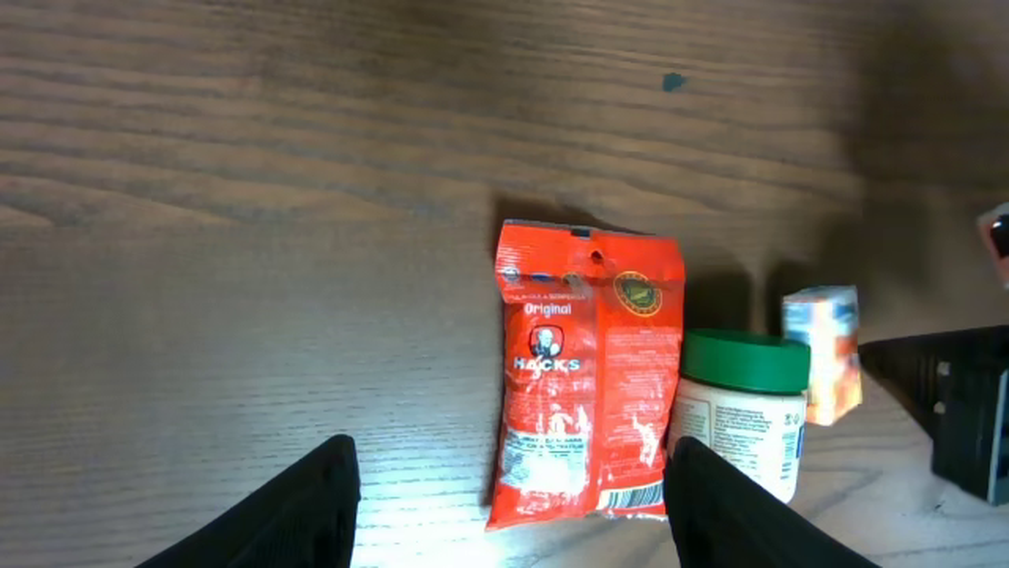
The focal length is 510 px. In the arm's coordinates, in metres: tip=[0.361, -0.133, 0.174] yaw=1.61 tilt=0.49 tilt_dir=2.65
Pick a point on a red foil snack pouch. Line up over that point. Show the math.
Red foil snack pouch: at (590, 283)
Spot straight below the gripper: (417, 335)
Offset right in the image ~ 0.085 m
Offset up in the image ~ 0.029 m
Image right, in the arm's axes = (cos(yaw), sin(yaw)) = (cos(1.61), sin(1.61)) = (-0.039, 0.999)
Image up, in the arm's axes = (-sin(yaw), cos(yaw)) = (-0.999, -0.039)
Move = offset right * image right + offset up * image up = 0.085 * (-0.039, 0.999) + 0.029 * (-0.999, -0.039) = (-0.032, 0.084) m
Target = tip + move = (0.361, -0.133) + (-0.032, 0.084) = (0.329, -0.049) m
Length of the move = sqrt((-0.032)**2 + 0.084**2) = 0.090 m
Lined up to begin with (within 0.02 m)? 0.090 >= 0.02, so no
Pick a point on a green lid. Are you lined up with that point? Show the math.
Green lid: at (737, 360)
Spot straight below the gripper: (417, 335)
Offset right in the image ~ 0.152 m
Offset up in the image ~ -0.009 m
Image right, in the arm's axes = (cos(yaw), sin(yaw)) = (cos(1.61), sin(1.61)) = (-0.039, 0.999)
Image up, in the arm's axes = (-sin(yaw), cos(yaw)) = (-0.999, -0.039)
Move = offset right * image right + offset up * image up = 0.152 * (-0.039, 0.999) + (-0.009) * (-0.999, -0.039) = (0.003, 0.152) m
Target = tip + move = (0.361, -0.133) + (0.003, 0.152) = (0.364, 0.019) m
Length of the move = sqrt(0.003**2 + 0.152**2) = 0.152 m
Lined up (within 0.02 m)? 0.152 >= 0.02, so no
